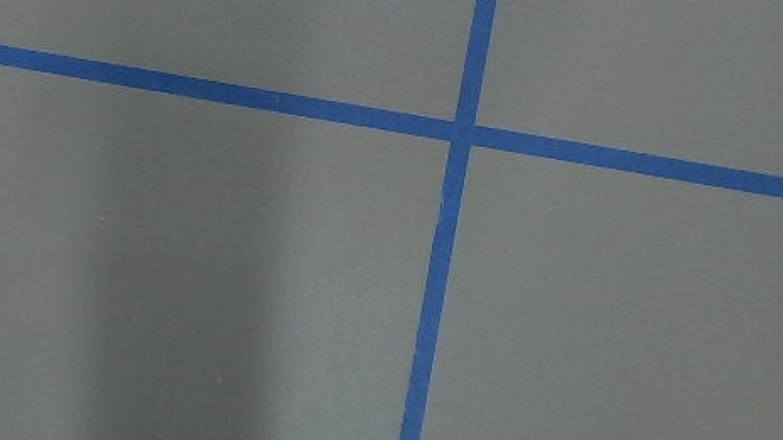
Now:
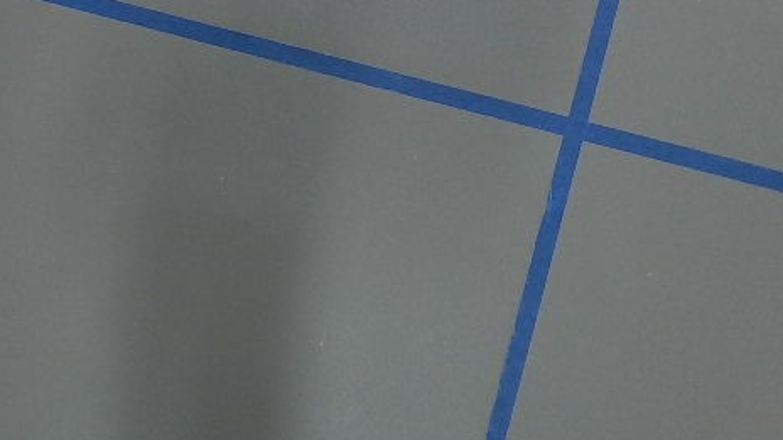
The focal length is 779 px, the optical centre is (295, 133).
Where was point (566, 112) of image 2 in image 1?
[451, 117]
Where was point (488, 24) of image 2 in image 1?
[364, 33]
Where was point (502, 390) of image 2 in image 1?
[407, 408]
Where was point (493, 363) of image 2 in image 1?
[397, 381]
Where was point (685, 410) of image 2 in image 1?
[596, 412]
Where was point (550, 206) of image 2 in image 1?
[442, 216]
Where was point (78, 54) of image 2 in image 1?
out of view
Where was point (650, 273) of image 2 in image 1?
[549, 276]
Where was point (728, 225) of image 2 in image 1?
[625, 219]
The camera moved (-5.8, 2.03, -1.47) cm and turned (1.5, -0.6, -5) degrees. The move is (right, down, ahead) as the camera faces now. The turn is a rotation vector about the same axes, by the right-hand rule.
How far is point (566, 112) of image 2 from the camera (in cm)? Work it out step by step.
In image 1: (451, 117)
Lens distortion: small
Without the rotation = (451, 117) rotated by (-1.5, 0.6, 5) degrees = (459, 151)
Shift in x = 459 − 566 = -107 px
Pixels from centre = 459 − 295 = 164 px
Depth = (focal length × move right − pixels from centre × move ahead) ÷ shift = (779 × (-5.8) − 164 × (-1.47)) ÷ (-107) = (-4518.2 − (-241.08)) ÷ (-107) = -4277.12 ÷ (-107) = 40.0 cm
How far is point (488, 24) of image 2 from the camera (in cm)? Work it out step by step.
In image 1: (364, 33)
Lens distortion: small
Without the rotation = (364, 33) rotated by (-1.5, 0.6, 5) degrees = (380, 60)
Shift in x = 380 − 488 = -108 px
Pixels from centre = 380 − 295 = 85 px
Depth = (focal length × move right − pixels from centre × move ahead) ÷ shift = (779 × (-5.8) − 85 × (-1.47)) ÷ (-108) = (-4518.2 − (-124.95)) ÷ (-108) = -4393.25 ÷ (-108) = 40.7 cm
